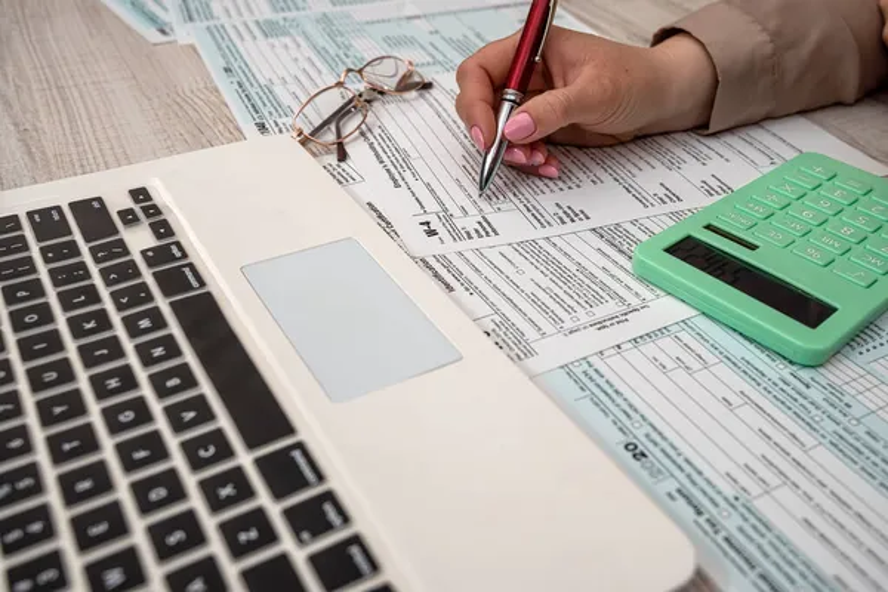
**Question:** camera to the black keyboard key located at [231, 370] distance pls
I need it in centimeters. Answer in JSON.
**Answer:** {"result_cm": 56.0}

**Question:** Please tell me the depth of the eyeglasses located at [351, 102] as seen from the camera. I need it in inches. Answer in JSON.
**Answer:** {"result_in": 32.9}

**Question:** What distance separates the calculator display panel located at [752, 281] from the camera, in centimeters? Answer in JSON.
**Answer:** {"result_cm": 65.2}

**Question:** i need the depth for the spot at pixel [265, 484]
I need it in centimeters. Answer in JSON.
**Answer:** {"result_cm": 51.1}

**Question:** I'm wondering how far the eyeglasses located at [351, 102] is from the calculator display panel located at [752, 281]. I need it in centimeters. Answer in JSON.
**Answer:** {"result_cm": 34.5}

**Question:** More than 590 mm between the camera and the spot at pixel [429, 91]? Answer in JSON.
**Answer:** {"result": true}

